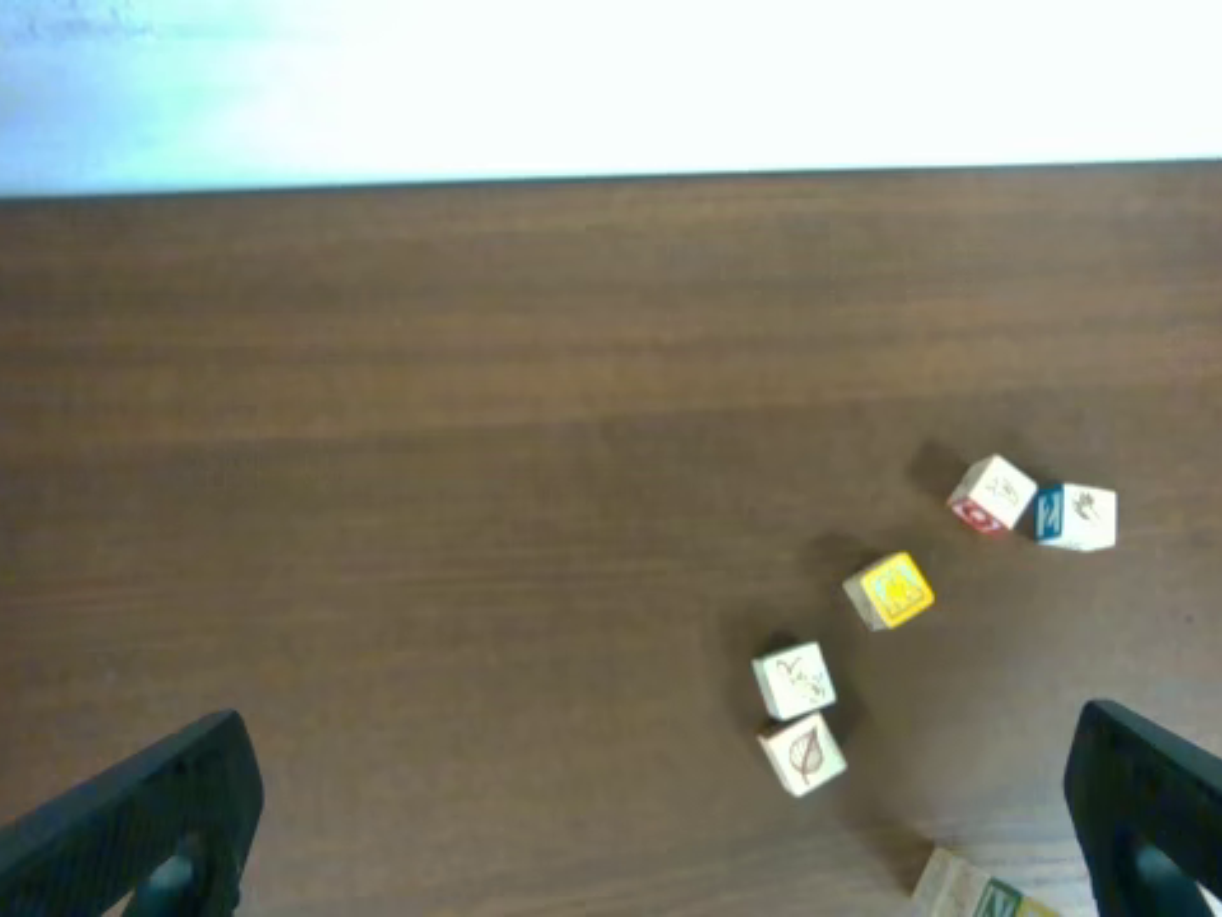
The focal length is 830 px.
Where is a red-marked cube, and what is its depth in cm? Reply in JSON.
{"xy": [991, 492], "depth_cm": 44.7}
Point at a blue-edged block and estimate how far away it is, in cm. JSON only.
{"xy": [1078, 518], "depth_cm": 44.8}
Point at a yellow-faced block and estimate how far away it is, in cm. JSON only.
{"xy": [889, 592], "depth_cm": 42.9}
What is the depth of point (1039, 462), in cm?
48.7
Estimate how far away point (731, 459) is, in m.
0.47
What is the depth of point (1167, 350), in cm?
51.3
